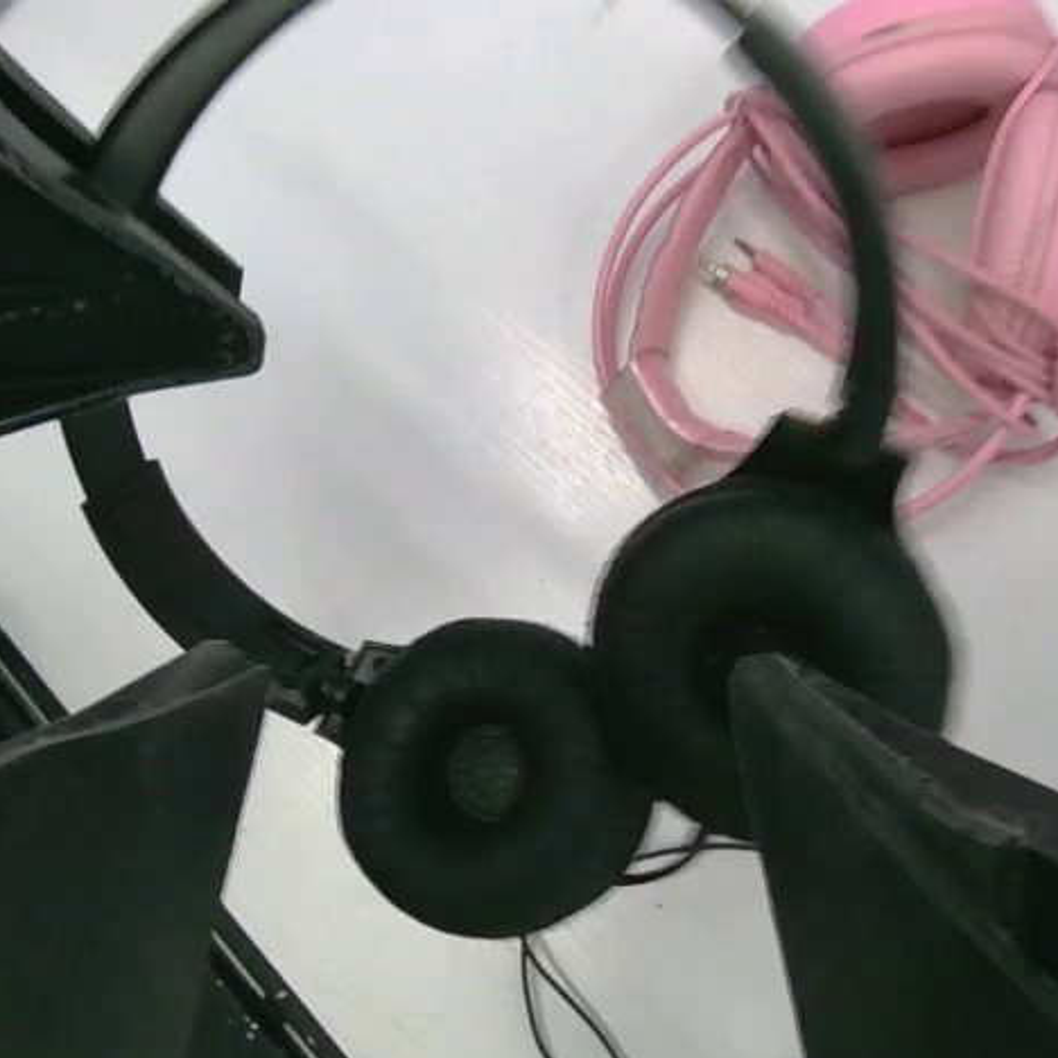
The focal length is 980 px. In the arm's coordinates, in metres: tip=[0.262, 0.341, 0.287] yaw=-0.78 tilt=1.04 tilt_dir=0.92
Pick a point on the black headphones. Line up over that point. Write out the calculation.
Black headphones: at (514, 733)
Spot straight below the gripper: (554, 667)
Offset right in the picture ≈ -0.009 m
Offset up in the picture ≈ -0.014 m
Picture right, in the arm's axes = (cos(yaw), sin(yaw)) = (cos(-0.78), sin(-0.78)) = (0.711, -0.703)
Picture up, in the arm's axes = (-sin(yaw), cos(yaw)) = (0.703, 0.711)
Move = offset right × picture right + offset up × picture up = -0.009 × (0.711, -0.703) + (-0.014) × (0.703, 0.711) = (-0.016, -0.004) m
Goal = tip + move = (0.262, 0.341) + (-0.016, -0.004) = (0.246, 0.337) m
Length of the move = √((-0.016)² + (-0.004)²) = 0.016 m
Lined up already (within 0.02 m)? 0.016 < 0.02, so yes
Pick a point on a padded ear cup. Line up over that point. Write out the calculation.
Padded ear cup: at (493, 814)
Spot straight below the gripper: (554, 667)
Offset right in the picture ≈ -0.014 m
Offset up in the picture ≈ -0.030 m
Picture right, in the arm's axes = (cos(yaw), sin(yaw)) = (cos(-0.78), sin(-0.78)) = (0.711, -0.703)
Picture up, in the arm's axes = (-sin(yaw), cos(yaw)) = (0.703, 0.711)
Move = offset right × picture right + offset up × picture up = -0.014 × (0.711, -0.703) + (-0.030) × (0.703, 0.711) = (-0.031, -0.011) m
Goal = tip + move = (0.262, 0.341) + (-0.031, -0.011) = (0.231, 0.330) m
Length of the move = √((-0.031)² + (-0.011)²) = 0.033 m
Lined up already (within 0.02 m)? 0.033 ≥ 0.02, so no
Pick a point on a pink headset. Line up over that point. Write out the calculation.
Pink headset: at (966, 100)
Spot straight below the gripper: (554, 667)
Offset right in the picture ≈ 0.126 m
Offset up in the picture ≈ 0.206 m
Picture right, in the arm's axes = (cos(yaw), sin(yaw)) = (cos(-0.78), sin(-0.78)) = (0.711, -0.703)
Picture up, in the arm's axes = (-sin(yaw), cos(yaw)) = (0.703, 0.711)
Move = offset right × picture right + offset up × picture up = 0.126 × (0.711, -0.703) + 0.206 × (0.703, 0.711) = (0.234, 0.058) m
Goal = tip + move = (0.262, 0.341) + (0.234, 0.058) = (0.496, 0.399) m
Length of the move = √(0.234² + 0.058²) = 0.241 m
Lined up already (within 0.02 m)? 0.241 ≥ 0.02, so no
